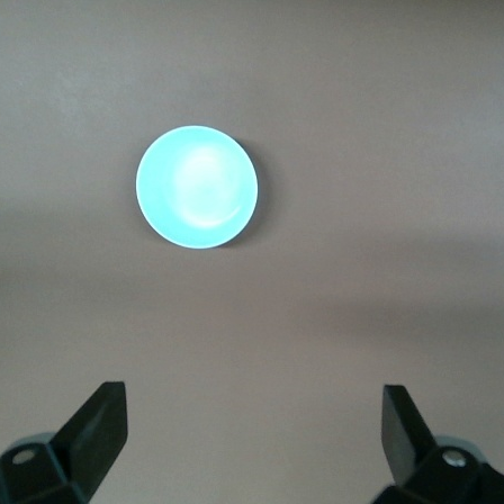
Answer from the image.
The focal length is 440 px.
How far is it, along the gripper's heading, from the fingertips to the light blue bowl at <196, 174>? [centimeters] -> ~31.1 cm
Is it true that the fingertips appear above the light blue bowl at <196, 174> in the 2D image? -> No
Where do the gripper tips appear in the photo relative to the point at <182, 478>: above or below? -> Above
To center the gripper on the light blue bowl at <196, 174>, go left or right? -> Left
